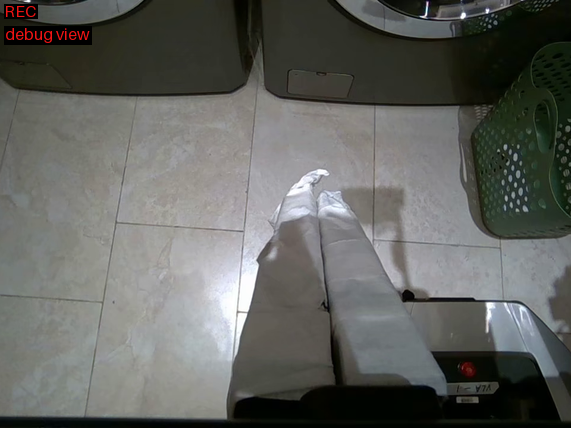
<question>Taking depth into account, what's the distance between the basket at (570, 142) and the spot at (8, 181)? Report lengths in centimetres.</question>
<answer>about 152.0 cm</answer>
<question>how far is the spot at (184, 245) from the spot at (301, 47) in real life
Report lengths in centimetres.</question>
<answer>about 56.9 cm</answer>
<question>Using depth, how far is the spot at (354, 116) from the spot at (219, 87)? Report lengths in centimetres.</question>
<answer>about 38.8 cm</answer>
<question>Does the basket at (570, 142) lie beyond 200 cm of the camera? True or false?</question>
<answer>false</answer>
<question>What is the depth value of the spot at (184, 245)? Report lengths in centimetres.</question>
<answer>about 101.9 cm</answer>
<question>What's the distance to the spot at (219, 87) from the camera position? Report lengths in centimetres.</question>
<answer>about 107.6 cm</answer>
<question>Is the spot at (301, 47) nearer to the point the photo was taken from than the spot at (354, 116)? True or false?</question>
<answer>true</answer>
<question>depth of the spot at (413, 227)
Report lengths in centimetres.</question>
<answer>about 103.7 cm</answer>
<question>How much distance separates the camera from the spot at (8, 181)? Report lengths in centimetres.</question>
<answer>about 105.5 cm</answer>
